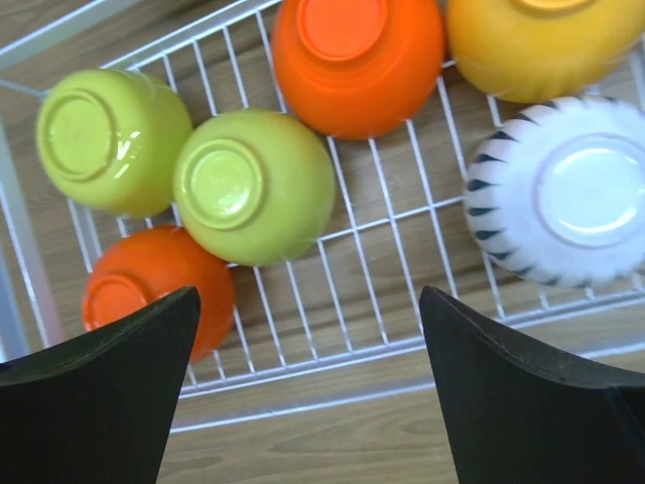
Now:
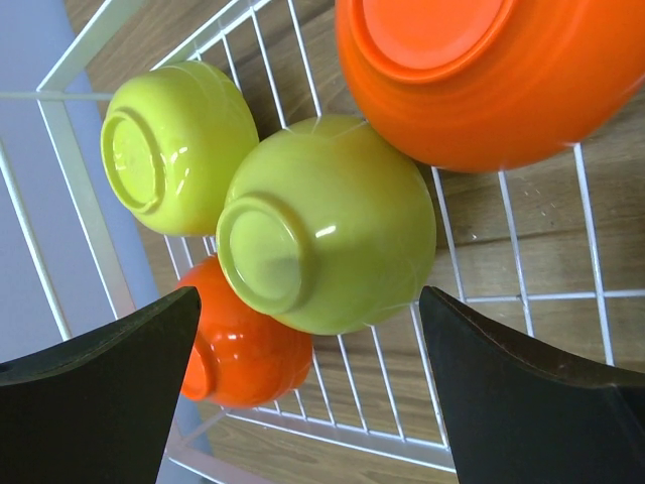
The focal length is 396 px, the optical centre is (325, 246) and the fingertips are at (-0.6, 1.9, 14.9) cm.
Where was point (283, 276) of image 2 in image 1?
[241, 197]
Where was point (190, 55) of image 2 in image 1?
[129, 67]
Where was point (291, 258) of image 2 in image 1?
[249, 184]
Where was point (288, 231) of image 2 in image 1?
[252, 162]
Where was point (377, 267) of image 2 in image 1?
[303, 203]
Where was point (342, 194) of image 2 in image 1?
[284, 144]
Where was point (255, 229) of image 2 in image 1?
[219, 165]
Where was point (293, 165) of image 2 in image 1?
[249, 124]
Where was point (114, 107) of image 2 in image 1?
[66, 88]
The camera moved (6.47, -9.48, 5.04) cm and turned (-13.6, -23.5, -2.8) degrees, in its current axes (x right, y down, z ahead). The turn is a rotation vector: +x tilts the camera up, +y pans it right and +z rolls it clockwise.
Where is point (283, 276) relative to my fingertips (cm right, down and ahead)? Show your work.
In image 1: (241, 197)
Lens distortion: small
Corrected for the turn = (241, 197) rotated by (13.6, 23.5, 2.8) degrees = (412, 95)
Disparity in y = 95 - 276 = -181 px
Pixels from centre = 95 - 246 = -151 px
Depth = (focal length * move down - pixels from centre * move ahead) / disparity = (396 * (-9.48) - (-151) * 5.04) / (-181) = (-3754.08 - (-761.04)) / (-181) = -2993.04 / (-181) = 16.5 cm
Right of the camera = (x - centre x) * depth / focal length = (283 - 325) * 16.5 / 396 = -1.8 cm
Down from the camera = (y - centre y) * depth / focal length = (276 - 246) * 16.5 / 396 = 1.2 cm
From the fingertips = (right, down, depth) - fingertips = (-1.8, 1.2, 16.5) - (-0.6, 1.9, 14.9) = (-1.2, -0.7, 1.6) cm
Would the fingertips close on that exact spot? maybe
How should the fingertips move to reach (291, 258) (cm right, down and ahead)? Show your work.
In image 1: (249, 184)
Lens distortion: small
Corrected for the turn = (249, 184) rotated by (13.6, 23.5, 2.8) degrees = (421, 80)
Disparity in y = 80 - 258 = -178 px
Pixels from centre = 80 - 246 = -166 px
Depth = (focal length * move down - pixels from centre * move ahead) / disparity = (396 * (-9.48) - (-166) * 5.04) / (-178) = (-3754.08 - (-836.64)) / (-178) = -2917.44 / (-178) = 16.4 cm
Right of the camera = (x - centre x) * depth / focal length = (291 - 325) * 16.4 / 396 = -1.4 cm
Down from the camera = (y - centre y) * depth / focal length = (258 - 246) * 16.4 / 396 = 0.5 cm
From the fingertips = (right, down, depth) - fingertips = (-1.4, 0.5, 16.4) - (-0.6, 1.9, 14.9) = (-0.8, -1.4, 1.5) cm
Would the fingertips close on that exact spot? no
